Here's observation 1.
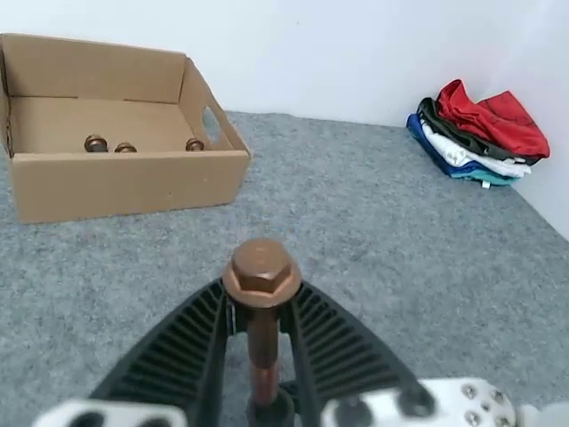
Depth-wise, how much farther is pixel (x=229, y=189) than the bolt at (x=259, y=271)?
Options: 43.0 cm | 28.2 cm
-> 28.2 cm
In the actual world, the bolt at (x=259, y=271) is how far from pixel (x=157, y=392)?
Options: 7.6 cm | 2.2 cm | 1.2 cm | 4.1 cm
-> 4.1 cm
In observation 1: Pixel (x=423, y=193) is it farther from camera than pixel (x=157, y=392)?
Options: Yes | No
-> Yes
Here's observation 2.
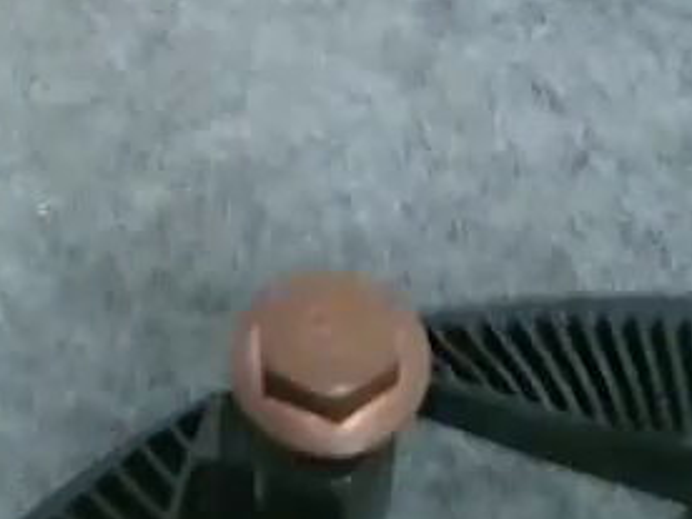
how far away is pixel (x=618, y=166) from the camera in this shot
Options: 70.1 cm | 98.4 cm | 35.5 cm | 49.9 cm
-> 35.5 cm
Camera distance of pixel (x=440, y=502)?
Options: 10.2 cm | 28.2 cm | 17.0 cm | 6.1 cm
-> 28.2 cm
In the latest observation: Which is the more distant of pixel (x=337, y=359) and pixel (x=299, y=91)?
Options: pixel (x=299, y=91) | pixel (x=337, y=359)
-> pixel (x=299, y=91)
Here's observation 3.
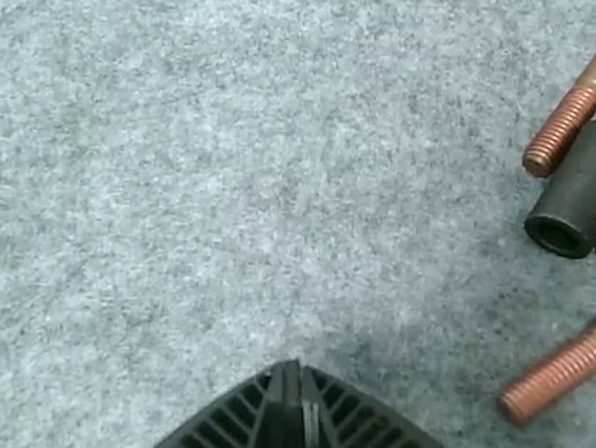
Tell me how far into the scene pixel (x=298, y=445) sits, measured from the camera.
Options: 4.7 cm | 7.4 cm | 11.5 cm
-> 11.5 cm
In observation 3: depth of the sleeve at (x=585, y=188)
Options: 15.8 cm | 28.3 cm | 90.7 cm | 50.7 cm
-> 15.8 cm
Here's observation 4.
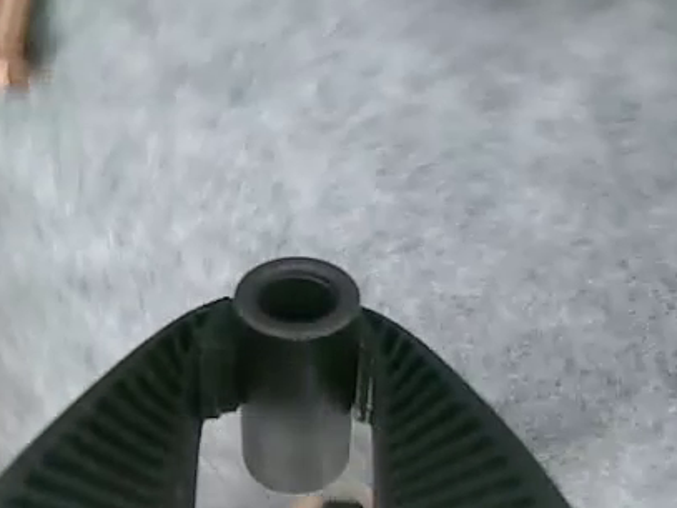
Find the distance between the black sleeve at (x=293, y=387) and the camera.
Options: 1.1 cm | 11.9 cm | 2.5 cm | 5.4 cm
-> 11.9 cm
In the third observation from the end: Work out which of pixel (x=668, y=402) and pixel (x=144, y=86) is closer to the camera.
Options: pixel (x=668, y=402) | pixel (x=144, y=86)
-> pixel (x=668, y=402)
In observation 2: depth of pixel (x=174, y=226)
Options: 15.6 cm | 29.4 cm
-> 29.4 cm
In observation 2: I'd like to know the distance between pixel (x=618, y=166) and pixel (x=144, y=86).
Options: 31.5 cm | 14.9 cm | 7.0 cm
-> 14.9 cm
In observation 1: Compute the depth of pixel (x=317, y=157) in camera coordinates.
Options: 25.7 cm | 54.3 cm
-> 54.3 cm
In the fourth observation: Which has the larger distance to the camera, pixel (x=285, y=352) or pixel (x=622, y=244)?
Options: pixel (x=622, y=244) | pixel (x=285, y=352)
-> pixel (x=622, y=244)
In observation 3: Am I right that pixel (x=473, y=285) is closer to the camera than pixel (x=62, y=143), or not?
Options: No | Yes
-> Yes
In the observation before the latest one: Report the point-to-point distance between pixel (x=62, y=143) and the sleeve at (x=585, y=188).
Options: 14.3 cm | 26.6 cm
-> 14.3 cm
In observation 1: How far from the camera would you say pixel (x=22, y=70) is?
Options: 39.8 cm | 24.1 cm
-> 39.8 cm
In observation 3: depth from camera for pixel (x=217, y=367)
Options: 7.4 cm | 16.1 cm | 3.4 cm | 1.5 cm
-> 16.1 cm
